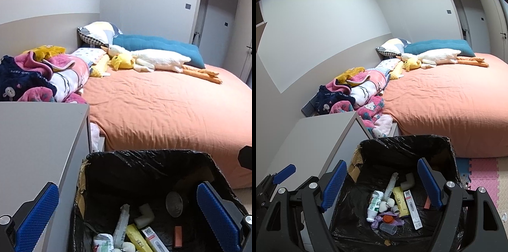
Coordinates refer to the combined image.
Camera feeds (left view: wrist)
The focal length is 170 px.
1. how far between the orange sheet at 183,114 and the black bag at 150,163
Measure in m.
Roughly 0.606 m
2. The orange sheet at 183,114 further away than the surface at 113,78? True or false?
False
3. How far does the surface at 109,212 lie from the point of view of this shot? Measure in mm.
Roughly 425 mm
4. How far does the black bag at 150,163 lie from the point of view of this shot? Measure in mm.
Roughly 397 mm
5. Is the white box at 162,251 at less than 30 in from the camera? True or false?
True
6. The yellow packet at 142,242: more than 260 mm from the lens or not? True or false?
True
